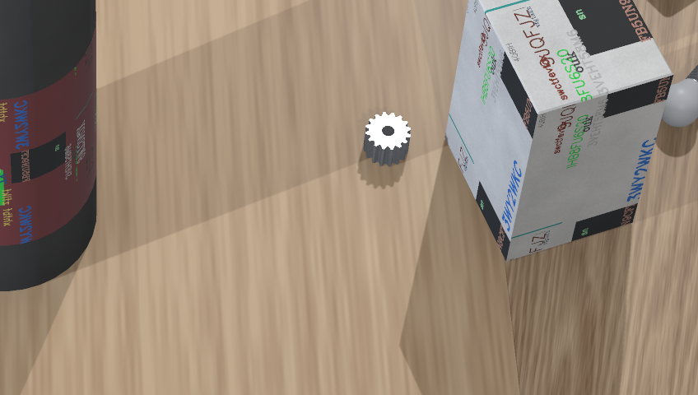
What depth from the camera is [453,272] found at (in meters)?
1.39

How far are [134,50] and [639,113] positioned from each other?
269 millimetres

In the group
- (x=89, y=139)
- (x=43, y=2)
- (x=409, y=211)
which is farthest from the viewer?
(x=409, y=211)

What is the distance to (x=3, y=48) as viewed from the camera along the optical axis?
1.21m

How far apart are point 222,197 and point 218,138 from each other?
34 millimetres

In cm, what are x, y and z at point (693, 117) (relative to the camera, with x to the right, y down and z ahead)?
(16.9, -3.9, 143.4)

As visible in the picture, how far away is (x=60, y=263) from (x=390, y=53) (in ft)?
0.68

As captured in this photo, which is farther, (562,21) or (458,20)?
(458,20)

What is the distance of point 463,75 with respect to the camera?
1.38 metres

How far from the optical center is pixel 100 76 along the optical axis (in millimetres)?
1439

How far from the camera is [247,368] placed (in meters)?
1.35

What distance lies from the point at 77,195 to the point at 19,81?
115 millimetres

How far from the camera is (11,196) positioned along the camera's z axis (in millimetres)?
1301

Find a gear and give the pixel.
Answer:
(387,139)

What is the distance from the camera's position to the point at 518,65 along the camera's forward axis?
1.31 meters

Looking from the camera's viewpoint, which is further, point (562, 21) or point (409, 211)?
point (409, 211)

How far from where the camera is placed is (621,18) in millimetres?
1324

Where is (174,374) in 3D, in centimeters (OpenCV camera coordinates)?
(-8.1, 8.1, 134.9)
